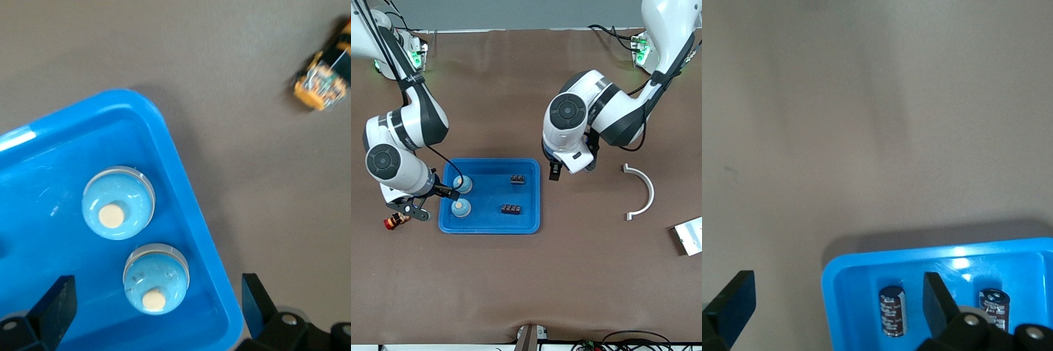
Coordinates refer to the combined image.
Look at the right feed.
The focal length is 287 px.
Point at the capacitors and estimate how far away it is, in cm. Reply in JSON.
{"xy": [892, 311], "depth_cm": 30.6}
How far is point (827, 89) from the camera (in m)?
0.311
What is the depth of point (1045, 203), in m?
0.295
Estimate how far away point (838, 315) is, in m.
0.318
